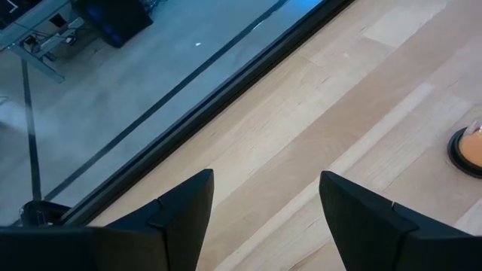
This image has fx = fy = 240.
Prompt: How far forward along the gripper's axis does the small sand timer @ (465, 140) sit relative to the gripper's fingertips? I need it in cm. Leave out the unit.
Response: 9.3

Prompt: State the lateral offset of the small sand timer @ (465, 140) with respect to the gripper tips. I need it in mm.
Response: right 175

